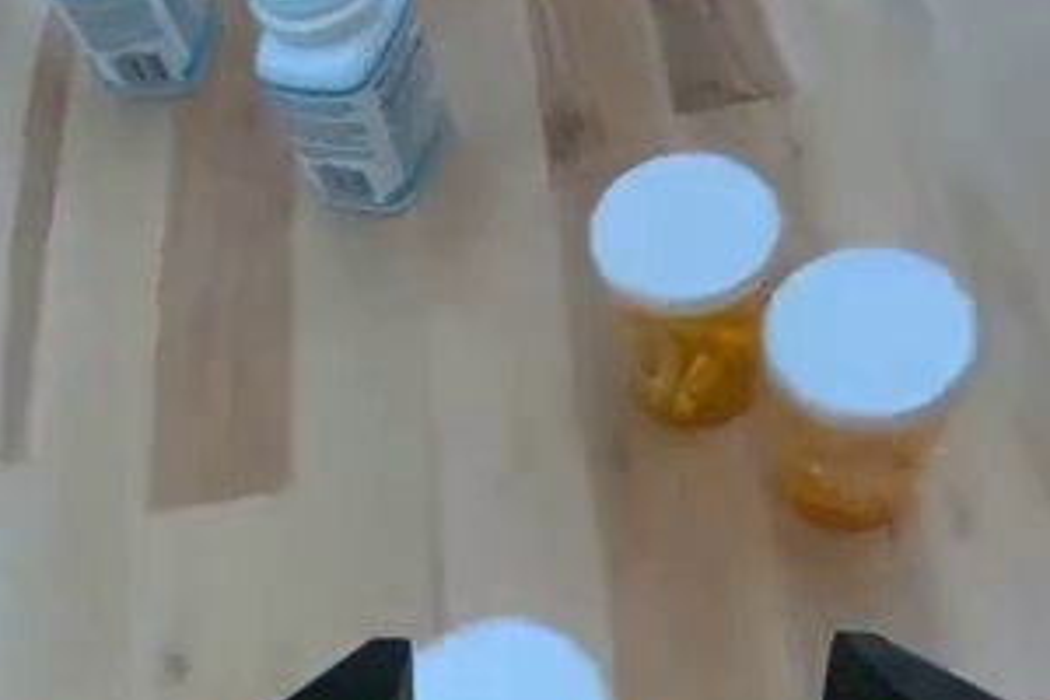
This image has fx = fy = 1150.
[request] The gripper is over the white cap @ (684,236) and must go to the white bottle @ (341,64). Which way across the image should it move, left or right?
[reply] left
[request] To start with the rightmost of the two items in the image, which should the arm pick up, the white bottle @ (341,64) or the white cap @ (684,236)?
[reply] the white cap
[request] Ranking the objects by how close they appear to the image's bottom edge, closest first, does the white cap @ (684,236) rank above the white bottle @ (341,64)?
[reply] yes
